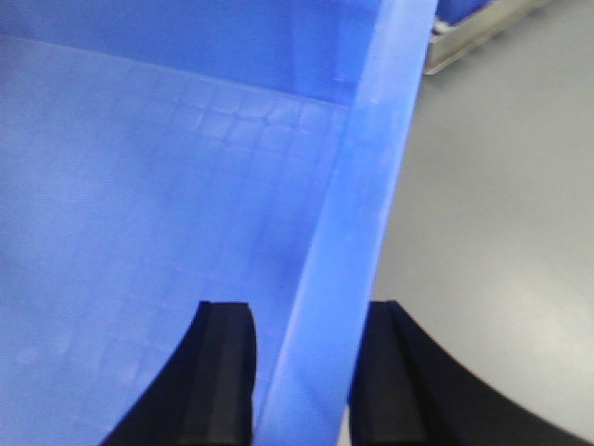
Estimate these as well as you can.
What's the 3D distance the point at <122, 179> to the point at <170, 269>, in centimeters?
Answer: Measured in 3D, the distance from the point at <122, 179> to the point at <170, 269> is 7.0 cm.
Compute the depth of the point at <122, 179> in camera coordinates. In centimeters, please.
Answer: The point at <122, 179> appears at a camera distance of 29.4 cm.
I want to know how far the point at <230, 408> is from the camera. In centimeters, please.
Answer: The point at <230, 408> lies at roughly 7.8 cm from the camera.
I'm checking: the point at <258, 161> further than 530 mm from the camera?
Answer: Nope.
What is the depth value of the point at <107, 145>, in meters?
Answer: The point at <107, 145> sits 0.301 m from the camera.
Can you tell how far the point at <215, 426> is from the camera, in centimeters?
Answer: Along the camera's viewing axis, the point at <215, 426> is 7.4 cm out.
